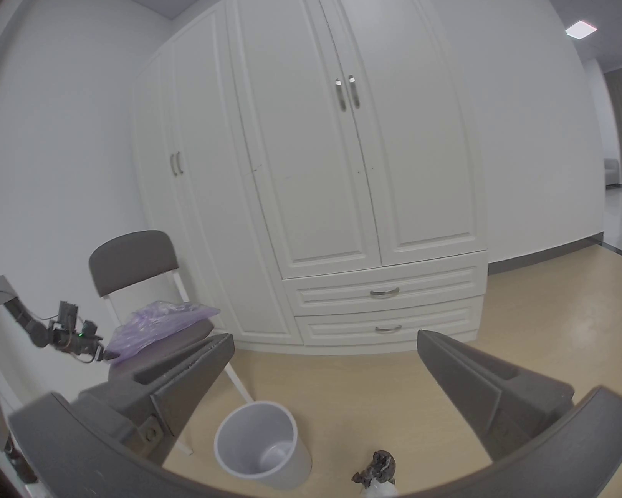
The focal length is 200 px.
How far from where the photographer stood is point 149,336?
1.586 feet

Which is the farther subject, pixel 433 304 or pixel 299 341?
pixel 299 341

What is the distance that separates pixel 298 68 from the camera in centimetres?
53.0

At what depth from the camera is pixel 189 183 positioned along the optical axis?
799mm

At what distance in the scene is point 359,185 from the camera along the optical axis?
0.617 m

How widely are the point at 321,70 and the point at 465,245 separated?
30.53 inches

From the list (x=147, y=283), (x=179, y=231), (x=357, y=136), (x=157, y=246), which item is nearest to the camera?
(x=357, y=136)

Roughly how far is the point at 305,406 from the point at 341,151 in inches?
37.17

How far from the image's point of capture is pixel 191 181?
79.4 centimetres

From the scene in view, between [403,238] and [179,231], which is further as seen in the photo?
[179,231]

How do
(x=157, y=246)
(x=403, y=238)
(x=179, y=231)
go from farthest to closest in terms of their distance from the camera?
(x=179, y=231)
(x=157, y=246)
(x=403, y=238)

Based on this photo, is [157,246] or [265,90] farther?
[157,246]

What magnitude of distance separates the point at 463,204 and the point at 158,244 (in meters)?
1.204

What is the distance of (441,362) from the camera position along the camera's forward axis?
0.067 metres

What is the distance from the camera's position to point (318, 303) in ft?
2.648

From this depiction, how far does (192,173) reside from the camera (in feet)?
2.552

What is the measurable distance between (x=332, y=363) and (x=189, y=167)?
110.3 cm

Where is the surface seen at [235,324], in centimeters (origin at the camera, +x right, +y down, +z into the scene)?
(-40.8, 40.4, 100.8)

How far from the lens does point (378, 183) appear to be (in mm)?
599

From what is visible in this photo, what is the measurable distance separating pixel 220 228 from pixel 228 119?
44.8 cm

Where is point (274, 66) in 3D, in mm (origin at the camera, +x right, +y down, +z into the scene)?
(-142, -648, 544)

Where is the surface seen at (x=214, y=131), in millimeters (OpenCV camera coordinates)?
(-397, -467, 686)

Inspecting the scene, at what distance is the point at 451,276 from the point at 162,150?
138.9cm
